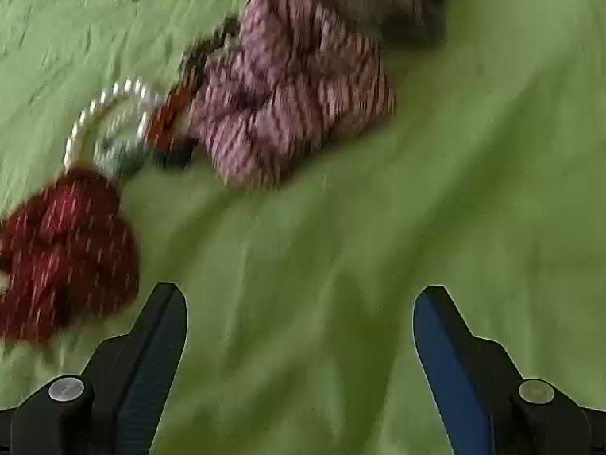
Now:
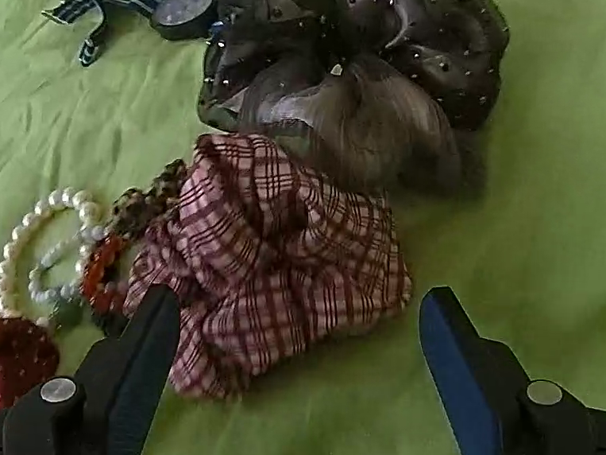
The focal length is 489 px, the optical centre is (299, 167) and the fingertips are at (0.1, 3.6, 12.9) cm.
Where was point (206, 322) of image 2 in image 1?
[250, 119]
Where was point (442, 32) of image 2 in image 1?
out of view
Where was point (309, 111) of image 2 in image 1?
out of view
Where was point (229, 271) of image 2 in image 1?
[269, 72]
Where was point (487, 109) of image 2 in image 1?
out of view
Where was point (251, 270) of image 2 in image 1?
[284, 71]
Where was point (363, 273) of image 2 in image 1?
[360, 79]
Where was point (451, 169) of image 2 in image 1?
[417, 22]
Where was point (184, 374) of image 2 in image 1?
[230, 165]
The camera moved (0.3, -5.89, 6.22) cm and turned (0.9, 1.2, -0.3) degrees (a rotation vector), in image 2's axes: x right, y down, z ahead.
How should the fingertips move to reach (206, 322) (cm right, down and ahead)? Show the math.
Same point in image 1: (250, 119)
Lens distortion: small
Corrected for the turn = (250, 119) rotated by (-0.9, -1.2, 0.3) degrees = (240, 126)
Parallax in y = 126 − 322 = -196 px
Pixels from centre = 126 − 167 = -41 px
Depth = (focal length × move down − pixels from centre × move ahead) / parallax = (489 × (-5.89) − (-41) × 6.22) / (-196) = (-2880.21 − (-255.02)) / (-196) = -2625.19 / (-196) = 13.4 cm
Right of the camera ≈ -2.7 cm
Down from the camera ≈ 4.5 cm
From the fingertips = (right, down, depth) − fingertips = (-2.7, 4.5, 13.4) − (0.1, 3.6, 12.9) = (-2.8, 0.9, 0.5) cm
Between the fingers? maybe
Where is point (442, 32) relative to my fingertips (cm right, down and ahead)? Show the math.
Same point in image 1: out of view, so can't triangulate
Estimated depth ≈ 13.5 cm
Right of the camera ≈ 4.2 cm
Down from the camera ≈ -3.9 cm
From the fingertips = (right, down, depth) − fingertips = (4.2, -3.9, 13.5) − (0.1, 3.6, 12.9) = (4.1, -7.5, 0.6) cm
Between the fingers? no
